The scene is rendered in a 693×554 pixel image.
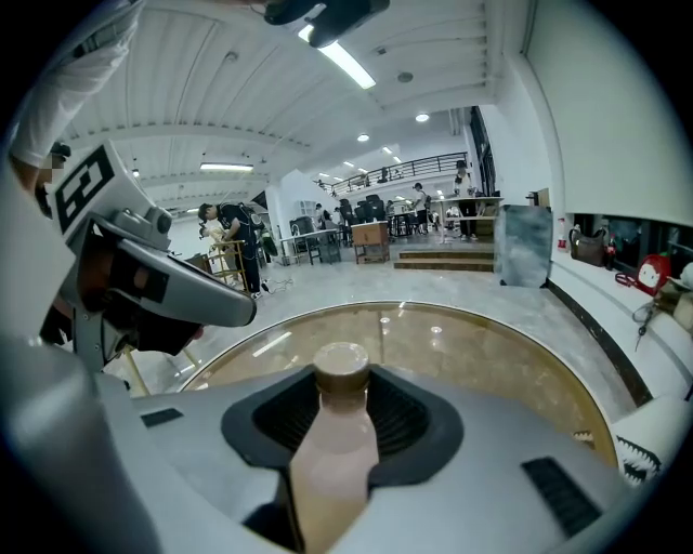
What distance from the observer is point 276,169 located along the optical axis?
3580 millimetres

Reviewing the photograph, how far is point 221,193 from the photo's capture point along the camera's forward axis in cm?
407.6

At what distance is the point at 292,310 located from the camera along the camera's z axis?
5.018 ft

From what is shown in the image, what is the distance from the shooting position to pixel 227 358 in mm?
261

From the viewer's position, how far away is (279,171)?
3721 millimetres

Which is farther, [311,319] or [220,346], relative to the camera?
[220,346]

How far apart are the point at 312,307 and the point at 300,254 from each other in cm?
320.4

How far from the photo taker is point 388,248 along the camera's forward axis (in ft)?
9.70

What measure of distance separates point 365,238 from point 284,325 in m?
2.69

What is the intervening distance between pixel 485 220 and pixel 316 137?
12.848ft

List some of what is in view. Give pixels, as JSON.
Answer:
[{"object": "bottle", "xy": [336, 444]}, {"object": "tan cap", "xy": [342, 368]}]

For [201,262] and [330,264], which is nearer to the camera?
[201,262]

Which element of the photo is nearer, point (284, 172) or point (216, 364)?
point (216, 364)

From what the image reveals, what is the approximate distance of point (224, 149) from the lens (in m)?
2.23

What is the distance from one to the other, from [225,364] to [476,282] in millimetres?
2005

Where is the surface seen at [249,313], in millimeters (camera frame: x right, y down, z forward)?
(-74, 23, 112)

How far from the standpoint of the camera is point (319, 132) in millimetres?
2585

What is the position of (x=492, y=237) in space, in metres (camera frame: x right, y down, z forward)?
(2.912, -0.907, 2.596)
